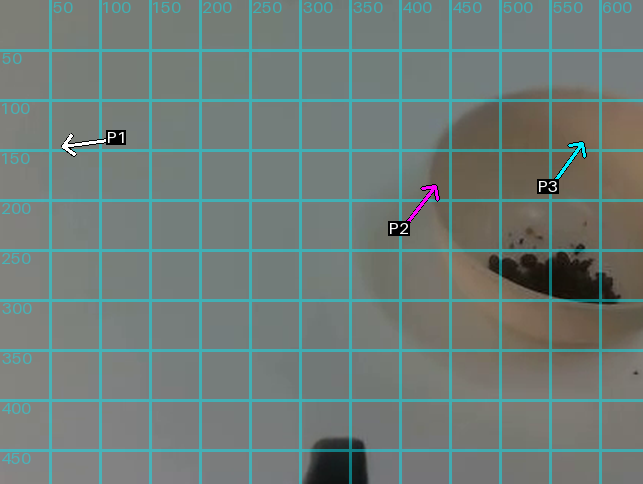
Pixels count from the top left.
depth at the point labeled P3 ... 0.51 metres.
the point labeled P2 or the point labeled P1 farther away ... The point labeled P1.
